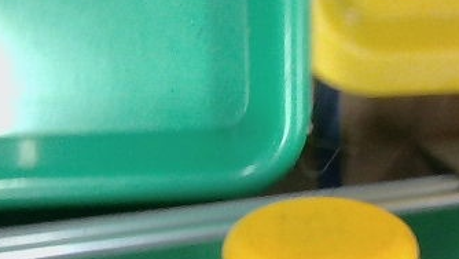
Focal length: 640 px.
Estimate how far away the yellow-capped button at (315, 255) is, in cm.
12.5
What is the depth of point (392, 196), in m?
0.21
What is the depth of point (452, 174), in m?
0.22
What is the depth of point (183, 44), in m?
0.24
